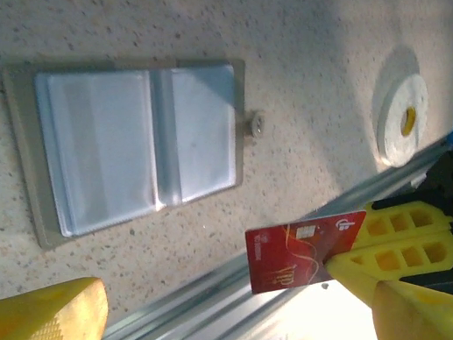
Operator: Are your fingers closer to the white disc at x=401, y=120 or the red credit card at x=302, y=247?
Robot: the red credit card
